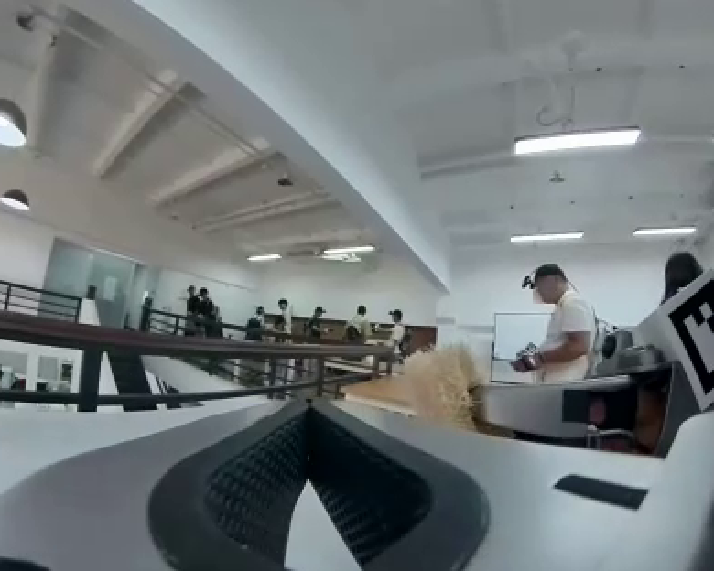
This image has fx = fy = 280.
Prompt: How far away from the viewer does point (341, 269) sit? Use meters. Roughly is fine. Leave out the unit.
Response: 6.2

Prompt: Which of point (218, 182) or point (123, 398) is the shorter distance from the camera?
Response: point (123, 398)

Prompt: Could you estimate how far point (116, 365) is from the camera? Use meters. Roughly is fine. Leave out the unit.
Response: 3.6

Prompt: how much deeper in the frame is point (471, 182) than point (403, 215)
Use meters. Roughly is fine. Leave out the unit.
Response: 0.8

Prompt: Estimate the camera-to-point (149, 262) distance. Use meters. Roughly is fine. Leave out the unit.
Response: 5.0

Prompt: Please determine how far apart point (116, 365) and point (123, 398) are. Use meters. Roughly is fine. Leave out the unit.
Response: 4.6

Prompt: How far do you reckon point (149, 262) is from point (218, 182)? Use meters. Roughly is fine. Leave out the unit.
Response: 2.7

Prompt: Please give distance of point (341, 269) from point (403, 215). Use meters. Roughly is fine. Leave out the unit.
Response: 3.3

